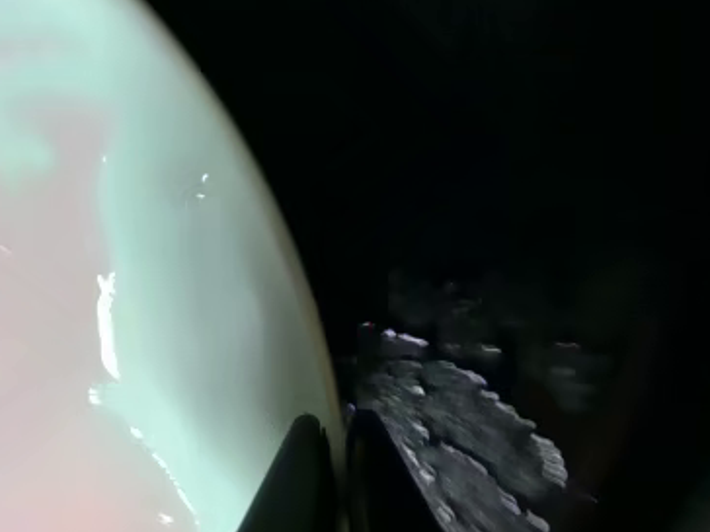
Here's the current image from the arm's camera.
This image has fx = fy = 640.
camera to the surface at [515, 507] distance pls
=> Estimated at 14.3 cm.
camera to the surface at [45, 4] distance pls
=> Estimated at 8.7 cm.
camera to the surface at [480, 345] distance pls
=> Estimated at 13.8 cm.
camera to the surface at [30, 427] distance pls
=> Estimated at 10.6 cm.
camera to the surface at [584, 435] distance pls
=> Estimated at 14.0 cm.
